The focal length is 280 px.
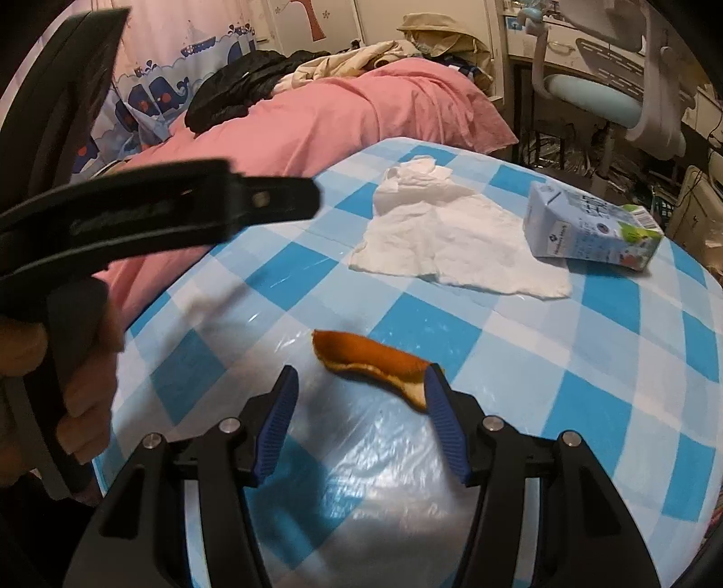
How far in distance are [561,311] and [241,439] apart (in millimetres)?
185

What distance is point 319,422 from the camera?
5.24 inches

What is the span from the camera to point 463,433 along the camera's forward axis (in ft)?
0.243

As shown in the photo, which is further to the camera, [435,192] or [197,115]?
[197,115]

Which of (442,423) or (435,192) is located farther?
(435,192)

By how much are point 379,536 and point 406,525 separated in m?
0.013

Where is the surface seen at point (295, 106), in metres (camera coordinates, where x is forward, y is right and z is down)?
(0.421, -0.125, -0.371)

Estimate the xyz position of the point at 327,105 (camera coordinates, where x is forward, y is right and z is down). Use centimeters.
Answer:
(36.5, -5.4, -31.9)

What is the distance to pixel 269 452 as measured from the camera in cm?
7.5

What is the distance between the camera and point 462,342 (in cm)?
14.9

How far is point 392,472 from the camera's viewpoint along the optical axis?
11.1cm

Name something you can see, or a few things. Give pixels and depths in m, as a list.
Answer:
- peel (370, 362): 0.138 m
- worktop (564, 362): 0.125 m

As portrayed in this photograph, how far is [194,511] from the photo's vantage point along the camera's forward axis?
0.100m

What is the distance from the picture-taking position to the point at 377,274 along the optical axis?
0.192m

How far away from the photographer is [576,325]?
0.137 m

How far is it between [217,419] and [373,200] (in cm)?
20.7

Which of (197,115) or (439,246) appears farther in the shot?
(197,115)

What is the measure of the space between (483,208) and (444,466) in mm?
197
